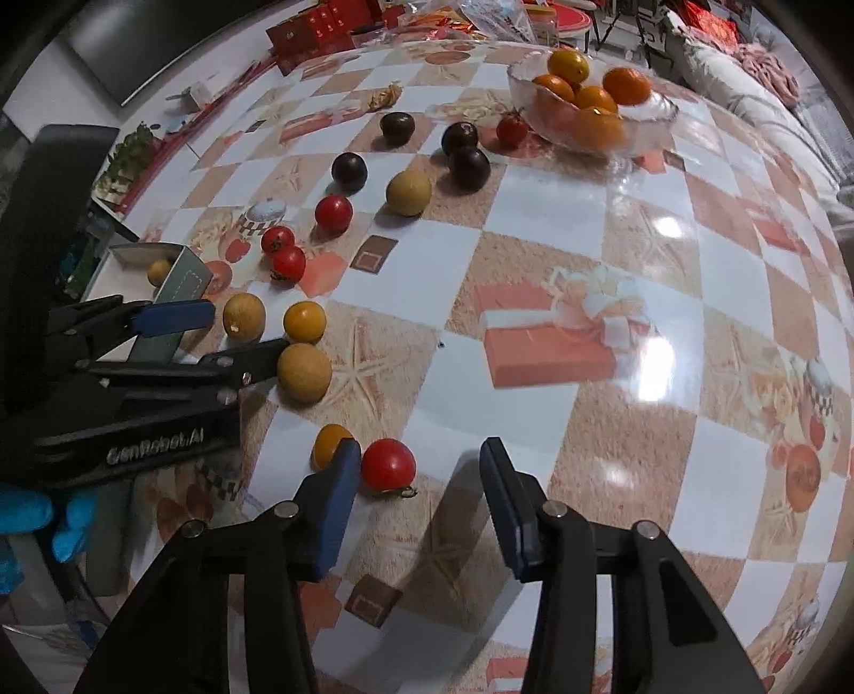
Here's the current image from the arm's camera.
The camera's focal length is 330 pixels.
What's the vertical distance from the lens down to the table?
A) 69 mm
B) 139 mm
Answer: B)
